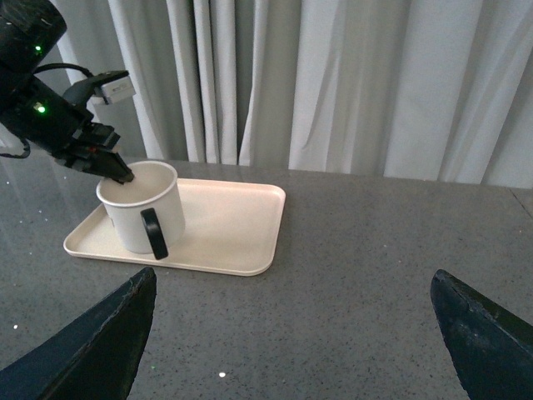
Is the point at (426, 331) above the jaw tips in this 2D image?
No
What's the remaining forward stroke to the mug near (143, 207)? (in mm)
269 mm
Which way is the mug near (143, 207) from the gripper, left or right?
Left
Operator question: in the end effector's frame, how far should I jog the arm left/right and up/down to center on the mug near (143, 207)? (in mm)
Left by 158 mm and down by 136 mm
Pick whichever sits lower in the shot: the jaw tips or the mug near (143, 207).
The jaw tips
